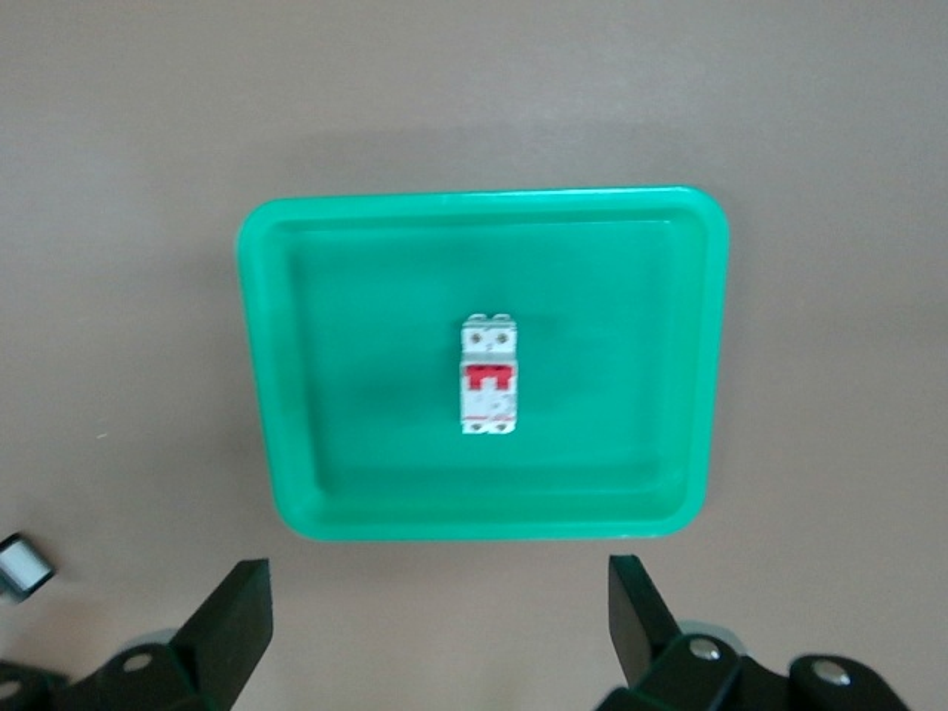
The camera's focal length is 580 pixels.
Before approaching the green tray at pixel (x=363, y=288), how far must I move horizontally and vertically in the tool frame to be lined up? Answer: 7.1 centimetres left; 8.0 centimetres up
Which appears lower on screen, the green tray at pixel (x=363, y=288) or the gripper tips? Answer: the gripper tips
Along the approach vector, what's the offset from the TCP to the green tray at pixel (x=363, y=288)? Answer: 27.2 centimetres
